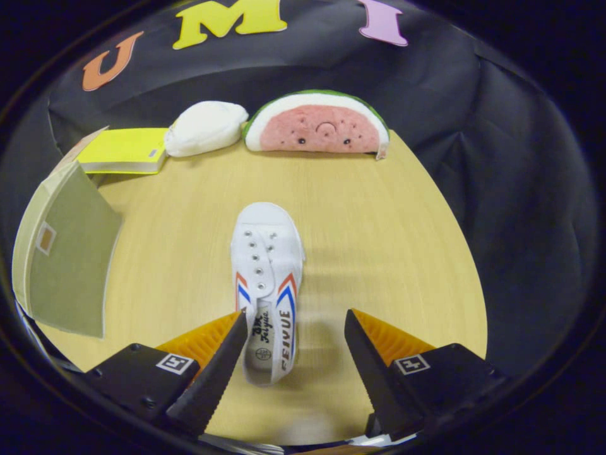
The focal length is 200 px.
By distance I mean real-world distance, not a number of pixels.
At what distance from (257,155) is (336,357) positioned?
1.362 ft

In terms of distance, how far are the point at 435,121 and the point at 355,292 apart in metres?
0.790

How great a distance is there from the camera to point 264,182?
0.340 m

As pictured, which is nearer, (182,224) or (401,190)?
(182,224)

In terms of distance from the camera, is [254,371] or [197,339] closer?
[197,339]

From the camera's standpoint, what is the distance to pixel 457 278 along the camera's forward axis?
0.242m

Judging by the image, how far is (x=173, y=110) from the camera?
43.8 centimetres

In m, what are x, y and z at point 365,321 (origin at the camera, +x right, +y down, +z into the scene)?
(0.043, 0.074, 0.122)

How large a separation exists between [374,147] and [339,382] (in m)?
0.458

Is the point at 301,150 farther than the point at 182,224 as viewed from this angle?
Yes

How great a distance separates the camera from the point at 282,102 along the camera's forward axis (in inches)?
11.92

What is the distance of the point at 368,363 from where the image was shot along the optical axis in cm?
8.1

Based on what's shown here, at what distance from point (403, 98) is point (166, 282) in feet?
2.757

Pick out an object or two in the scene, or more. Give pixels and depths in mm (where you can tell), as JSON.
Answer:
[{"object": "storage box", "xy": [65, 253]}, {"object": "watermelon-slice plush", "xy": [318, 125], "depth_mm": 325}, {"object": "white plush", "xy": [204, 127], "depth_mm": 322}, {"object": "yellow book", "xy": [125, 150]}, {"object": "white canvas shoe", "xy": [267, 265], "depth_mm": 210}, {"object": "wooden table", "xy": [381, 240], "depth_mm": 278}]

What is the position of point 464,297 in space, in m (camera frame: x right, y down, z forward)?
(0.253, 0.123, 0.221)

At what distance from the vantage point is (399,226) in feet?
0.968

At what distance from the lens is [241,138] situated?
41.2cm

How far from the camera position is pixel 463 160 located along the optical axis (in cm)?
56.5
